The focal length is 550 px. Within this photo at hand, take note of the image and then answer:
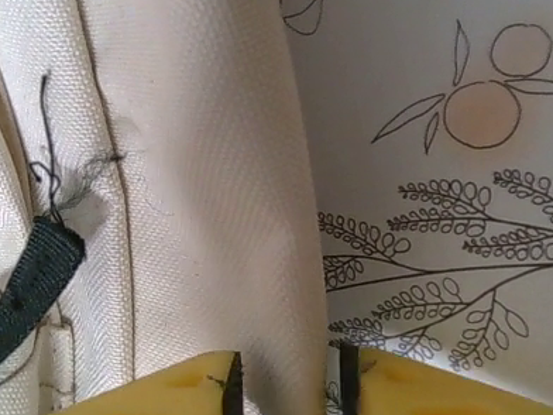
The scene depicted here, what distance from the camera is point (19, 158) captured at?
127mm

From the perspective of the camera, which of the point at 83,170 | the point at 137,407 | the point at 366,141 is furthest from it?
the point at 83,170

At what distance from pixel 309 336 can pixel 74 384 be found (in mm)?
72

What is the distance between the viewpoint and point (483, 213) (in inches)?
3.47

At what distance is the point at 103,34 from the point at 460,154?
7.2 cm

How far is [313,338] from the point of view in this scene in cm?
10.4

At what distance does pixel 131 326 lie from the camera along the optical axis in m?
0.131

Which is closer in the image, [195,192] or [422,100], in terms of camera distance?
[422,100]

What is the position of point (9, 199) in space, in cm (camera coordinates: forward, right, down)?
(12.8, -6.2, -0.2)

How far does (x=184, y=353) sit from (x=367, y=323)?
0.142 feet

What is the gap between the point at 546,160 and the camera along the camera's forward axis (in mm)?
81

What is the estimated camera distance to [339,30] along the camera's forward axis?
3.63 inches

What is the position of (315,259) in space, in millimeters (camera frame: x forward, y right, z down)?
(103, 7, 9)

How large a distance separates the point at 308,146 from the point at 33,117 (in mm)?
63

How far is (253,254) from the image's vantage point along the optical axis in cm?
10.6

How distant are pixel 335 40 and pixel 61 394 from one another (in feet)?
0.368

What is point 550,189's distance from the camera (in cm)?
8.2

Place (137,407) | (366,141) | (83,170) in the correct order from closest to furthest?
(137,407)
(366,141)
(83,170)

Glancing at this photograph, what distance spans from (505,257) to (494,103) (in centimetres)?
2.5

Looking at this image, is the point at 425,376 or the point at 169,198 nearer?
the point at 425,376

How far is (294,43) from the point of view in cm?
9.8

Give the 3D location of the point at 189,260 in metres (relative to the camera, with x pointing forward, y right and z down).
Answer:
(0.119, -0.018, 0.011)
